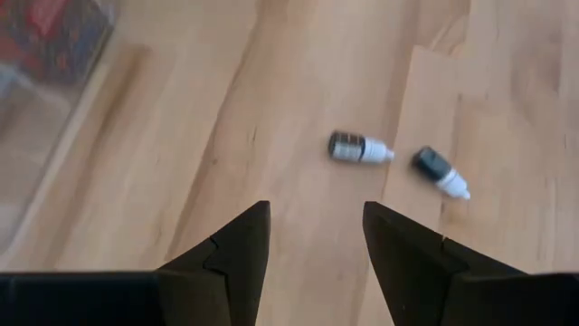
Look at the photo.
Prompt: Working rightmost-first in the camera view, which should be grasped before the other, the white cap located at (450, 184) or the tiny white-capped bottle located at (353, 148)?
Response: the white cap

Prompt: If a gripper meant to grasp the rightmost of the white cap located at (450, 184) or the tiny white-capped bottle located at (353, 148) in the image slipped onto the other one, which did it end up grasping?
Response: the tiny white-capped bottle

